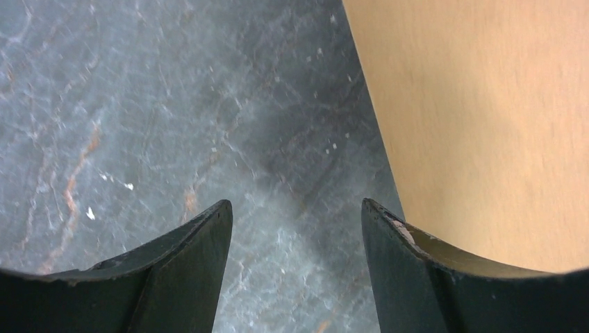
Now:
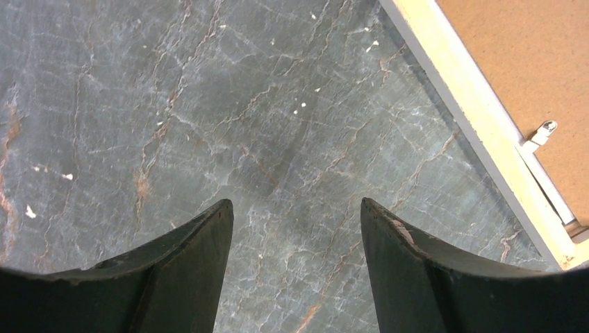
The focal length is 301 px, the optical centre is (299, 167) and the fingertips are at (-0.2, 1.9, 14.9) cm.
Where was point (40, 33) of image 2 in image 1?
[132, 71]
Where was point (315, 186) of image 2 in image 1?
[337, 214]
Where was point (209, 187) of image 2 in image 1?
[247, 207]
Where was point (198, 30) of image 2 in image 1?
[257, 80]
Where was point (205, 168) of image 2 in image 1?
[246, 190]
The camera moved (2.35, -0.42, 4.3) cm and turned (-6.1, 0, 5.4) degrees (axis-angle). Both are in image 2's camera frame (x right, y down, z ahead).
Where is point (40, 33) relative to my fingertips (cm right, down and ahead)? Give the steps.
Same point in image 1: (132, 71)
Lens distortion: small
Without the rotation = (132, 71) rotated by (6.1, 0, -5.4) degrees = (115, 51)
Shift in x = 115 − 40 = 75 px
Pixels from centre = 115 − 299 = -184 px
Depth = (focal length × move right − pixels from centre × move ahead) / shift = (301 × 2.35 − (-184) × 4.3) / 75 = (707.35 − (-791.2)) / 75 = 1498.55 / 75 = 20.0 cm
Right of the camera ≈ -17.4 cm
Down from the camera ≈ -9.0 cm
From the fingertips = (right, down, depth) − fingertips = (-17.4, -9.0, 20.0) − (-0.2, 1.9, 14.9) = (-17.2, -10.9, 5.1) cm
Would the fingertips close on that exact spot? no
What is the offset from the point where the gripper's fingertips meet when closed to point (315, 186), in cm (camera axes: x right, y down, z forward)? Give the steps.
Same point in image 1: (337, 214)
Lens distortion: small
Without the rotation = (337, 214) rotated by (6.1, 0, -5.4) degrees = (339, 178)
Shift in x = 339 − 315 = 24 px
Pixels from centre = 339 − 299 = 40 px
Depth = (focal length × move right − pixels from centre × move ahead) / shift = (301 × 2.35 − 40 × 4.3) / 24 = (707.35 − 172) / 24 = 535.35 / 24 = 22.3 cm
Right of the camera = (x − centre x) × depth / focal length = (315 − 299) × 22.3 / 301 = 1.2 cm
Down from the camera = (y − centre y) × depth / focal length = (186 − 167) × 22.3 / 301 = 1.4 cm
From the fingertips = (right, down, depth) − fingertips = (1.2, 1.4, 22.3) − (-0.2, 1.9, 14.9) = (1.4, -0.5, 7.4) cm
Would the fingertips close on that exact spot? no
